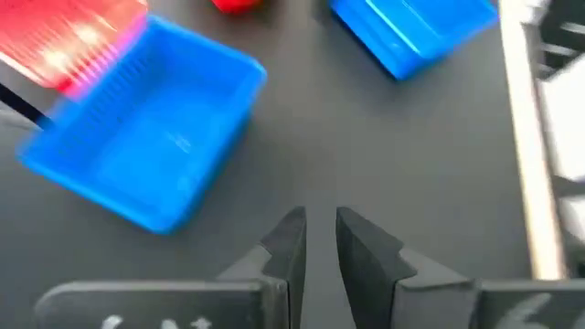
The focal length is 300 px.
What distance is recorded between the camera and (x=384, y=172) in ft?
0.933

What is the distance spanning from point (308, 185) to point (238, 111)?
0.093 metres

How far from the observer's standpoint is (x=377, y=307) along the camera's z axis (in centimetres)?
6.7

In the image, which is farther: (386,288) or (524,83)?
(524,83)

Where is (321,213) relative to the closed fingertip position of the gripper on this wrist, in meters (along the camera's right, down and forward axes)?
(0.013, 0.022, 0.155)

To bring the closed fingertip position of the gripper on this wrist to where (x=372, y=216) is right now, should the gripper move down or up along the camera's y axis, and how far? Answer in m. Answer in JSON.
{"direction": "down", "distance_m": 0.025}

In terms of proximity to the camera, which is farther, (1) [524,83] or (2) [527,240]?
(1) [524,83]

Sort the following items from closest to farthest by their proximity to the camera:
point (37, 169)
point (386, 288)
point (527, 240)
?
point (386, 288)
point (37, 169)
point (527, 240)

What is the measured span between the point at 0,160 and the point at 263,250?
312 mm

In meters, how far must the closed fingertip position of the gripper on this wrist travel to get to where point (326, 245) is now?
0.154

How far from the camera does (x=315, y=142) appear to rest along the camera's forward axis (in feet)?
0.948

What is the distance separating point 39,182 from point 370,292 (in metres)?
0.300

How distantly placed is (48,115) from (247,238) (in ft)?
0.716

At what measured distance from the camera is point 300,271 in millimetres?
68

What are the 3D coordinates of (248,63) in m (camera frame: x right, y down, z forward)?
(-0.039, -0.085, 0.243)

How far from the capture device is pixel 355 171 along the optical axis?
28.2 centimetres

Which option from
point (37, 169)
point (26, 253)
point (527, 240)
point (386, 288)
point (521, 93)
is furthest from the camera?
point (521, 93)

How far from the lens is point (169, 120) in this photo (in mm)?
281

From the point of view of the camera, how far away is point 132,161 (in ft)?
0.862

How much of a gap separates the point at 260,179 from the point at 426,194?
15.7 cm

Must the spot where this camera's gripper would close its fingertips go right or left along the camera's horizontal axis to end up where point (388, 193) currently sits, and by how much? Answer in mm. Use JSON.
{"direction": "right", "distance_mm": 78}

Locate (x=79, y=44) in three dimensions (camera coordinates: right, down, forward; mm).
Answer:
(-223, -127, 303)

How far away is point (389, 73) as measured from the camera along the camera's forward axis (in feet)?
1.072

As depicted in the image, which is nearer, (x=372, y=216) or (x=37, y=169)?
(x=37, y=169)

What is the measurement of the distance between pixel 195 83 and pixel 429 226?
0.261 m

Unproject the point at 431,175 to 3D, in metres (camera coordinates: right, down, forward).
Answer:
(0.133, 0.008, 0.287)

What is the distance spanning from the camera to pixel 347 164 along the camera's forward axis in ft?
0.932
